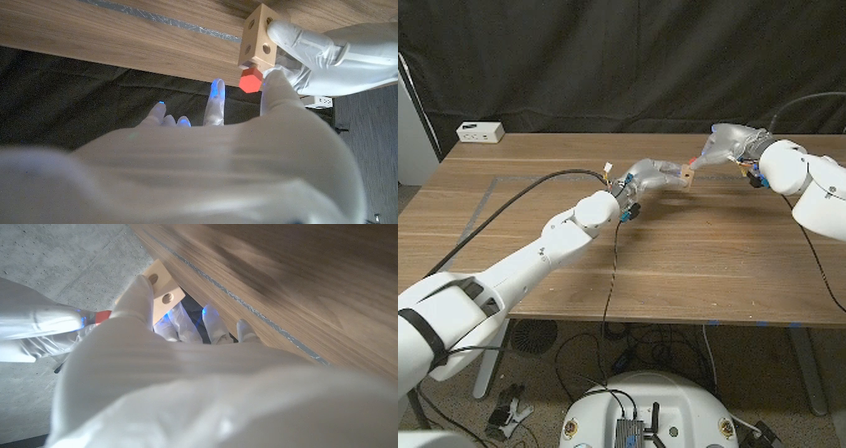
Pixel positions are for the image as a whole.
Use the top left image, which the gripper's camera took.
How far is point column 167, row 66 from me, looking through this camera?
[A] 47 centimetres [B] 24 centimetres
A
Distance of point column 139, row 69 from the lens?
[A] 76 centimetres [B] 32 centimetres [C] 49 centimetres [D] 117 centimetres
C
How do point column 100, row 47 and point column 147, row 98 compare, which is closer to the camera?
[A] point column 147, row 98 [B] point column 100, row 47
B
